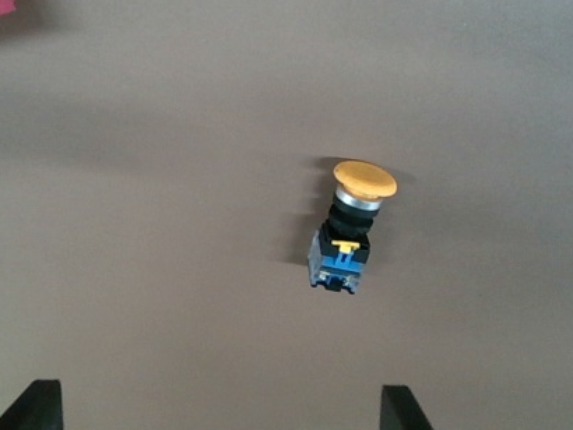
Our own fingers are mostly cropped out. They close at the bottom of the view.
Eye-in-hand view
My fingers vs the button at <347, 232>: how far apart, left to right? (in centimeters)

Right by 6.6 cm

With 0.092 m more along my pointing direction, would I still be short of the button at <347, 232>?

Yep

